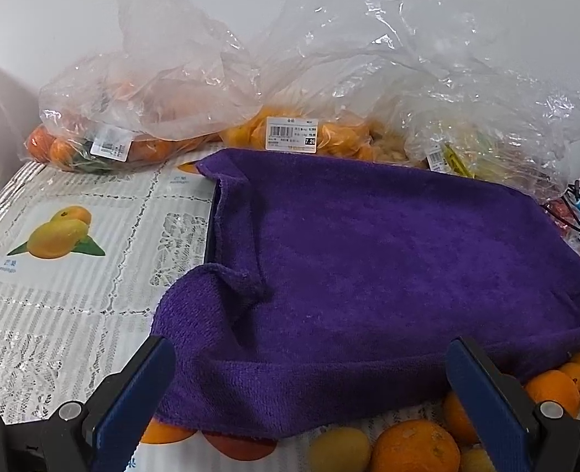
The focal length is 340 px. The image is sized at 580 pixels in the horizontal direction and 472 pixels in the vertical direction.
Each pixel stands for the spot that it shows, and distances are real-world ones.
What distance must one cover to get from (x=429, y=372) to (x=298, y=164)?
0.667 ft

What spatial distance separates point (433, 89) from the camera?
0.295 metres

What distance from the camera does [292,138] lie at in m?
0.348

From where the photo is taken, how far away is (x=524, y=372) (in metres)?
0.160

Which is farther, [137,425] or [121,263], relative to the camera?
[121,263]

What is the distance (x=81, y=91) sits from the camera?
248 millimetres

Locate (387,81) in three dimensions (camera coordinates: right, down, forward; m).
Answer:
(0.096, -0.156, 0.307)

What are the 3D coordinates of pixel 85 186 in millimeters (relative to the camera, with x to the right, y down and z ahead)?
(-190, -46, 274)

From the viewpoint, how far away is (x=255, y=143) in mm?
354

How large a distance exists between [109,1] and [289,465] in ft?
1.620

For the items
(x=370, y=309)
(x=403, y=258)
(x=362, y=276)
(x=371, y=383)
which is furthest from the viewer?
(x=403, y=258)

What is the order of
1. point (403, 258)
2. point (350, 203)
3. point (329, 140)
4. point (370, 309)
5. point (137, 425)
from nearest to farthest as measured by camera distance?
1. point (137, 425)
2. point (370, 309)
3. point (403, 258)
4. point (350, 203)
5. point (329, 140)

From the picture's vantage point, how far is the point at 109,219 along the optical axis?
9.64 inches

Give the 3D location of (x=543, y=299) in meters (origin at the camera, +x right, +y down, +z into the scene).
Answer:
(0.222, 0.055, 0.235)

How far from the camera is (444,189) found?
0.318 m

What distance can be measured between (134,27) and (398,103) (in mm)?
261

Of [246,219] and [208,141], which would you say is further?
[208,141]

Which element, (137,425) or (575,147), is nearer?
(137,425)

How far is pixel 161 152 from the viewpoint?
31.0cm

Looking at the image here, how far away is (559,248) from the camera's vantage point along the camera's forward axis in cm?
25.7

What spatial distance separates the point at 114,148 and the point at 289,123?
0.179m

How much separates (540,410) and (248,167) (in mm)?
261

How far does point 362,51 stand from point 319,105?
0.451 ft
